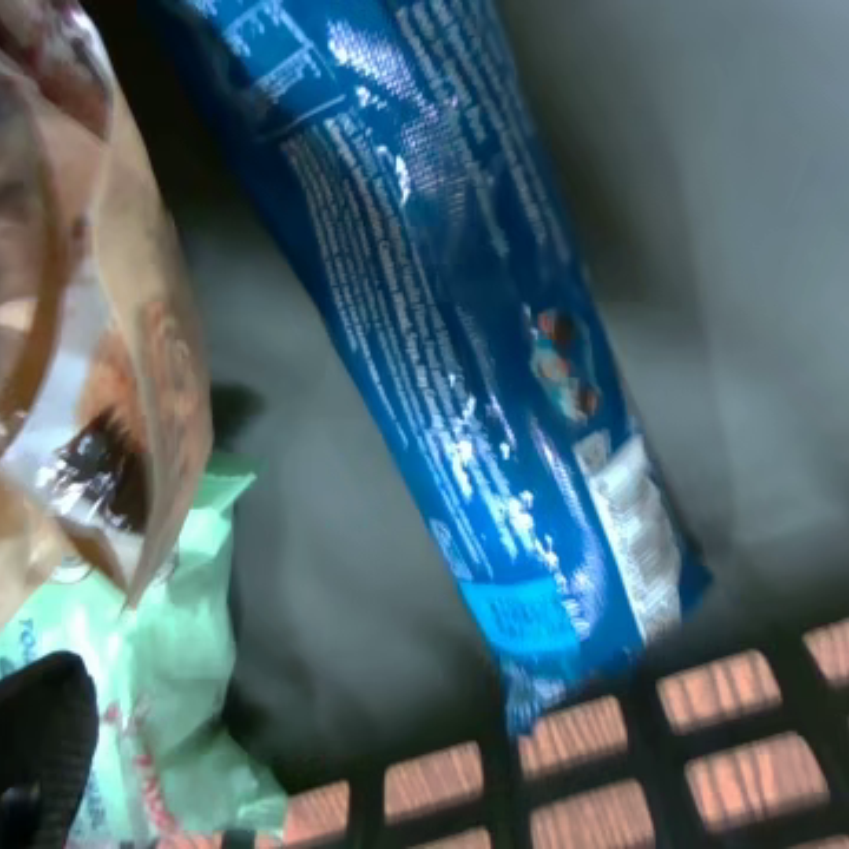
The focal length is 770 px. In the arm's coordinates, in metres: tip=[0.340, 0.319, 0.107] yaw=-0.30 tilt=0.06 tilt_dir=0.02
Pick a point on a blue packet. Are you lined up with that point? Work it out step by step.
Blue packet: at (359, 97)
Spot straight below the gripper: (460, 497)
Gap right in the image ≈ -0.014 m
Gap up in the image ≈ 0.067 m
Image right, in the arm's axes = (cos(yaw), sin(yaw)) = (cos(-0.30), sin(-0.30)) = (0.955, -0.296)
Image up, in the arm's axes = (-sin(yaw), cos(yaw)) = (0.296, 0.955)
Move = gap right × image right + gap up × image up = -0.014 × (0.955, -0.296) + 0.067 × (0.296, 0.955) = (0.006, 0.068) m
New position = tip + move = (0.340, 0.319) + (0.006, 0.068) = (0.346, 0.387) m
Length of the move = √(0.006² + 0.068²) = 0.068 m
Lined up (within 0.02 m)? 0.068 ≥ 0.02, so no
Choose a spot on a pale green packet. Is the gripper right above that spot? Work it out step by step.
Pale green packet: at (175, 779)
Spot straight below the gripper: (460, 497)
Gap right in the image ≈ -0.065 m
Gap up in the image ≈ -0.078 m
Image right, in the arm's axes = (cos(yaw), sin(yaw)) = (cos(-0.30), sin(-0.30)) = (0.955, -0.296)
Image up, in the arm's axes = (-sin(yaw), cos(yaw)) = (0.296, 0.955)
Move = gap right × image right + gap up × image up = -0.065 × (0.955, -0.296) + (-0.078) × (0.296, 0.955) = (-0.085, -0.055) m
New position = tip + move = (0.340, 0.319) + (-0.085, -0.055) = (0.255, 0.264) m
Length of the move = √((-0.085)² + (-0.055)²) = 0.101 m
Lined up (within 0.02 m)? 0.101 ≥ 0.02, so no
